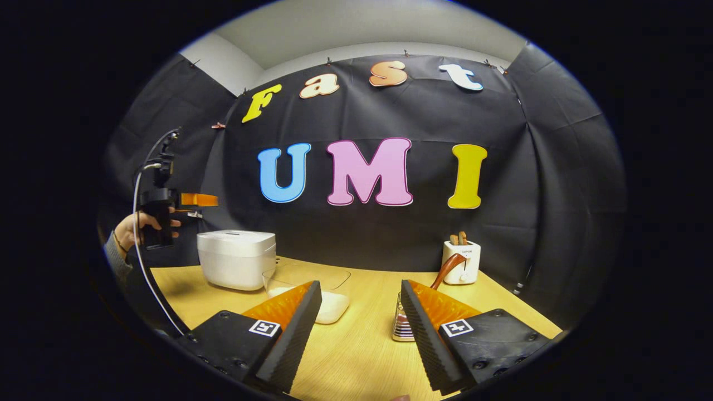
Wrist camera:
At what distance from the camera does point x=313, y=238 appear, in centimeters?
Somewhere near 79.6 centimeters.

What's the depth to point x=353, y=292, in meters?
About 0.524 meters.

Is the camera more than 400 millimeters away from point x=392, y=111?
yes

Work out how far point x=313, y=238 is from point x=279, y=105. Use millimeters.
Close to 855 millimeters.

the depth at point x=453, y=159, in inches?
25.0 inches or so.

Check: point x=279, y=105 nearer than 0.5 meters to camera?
no

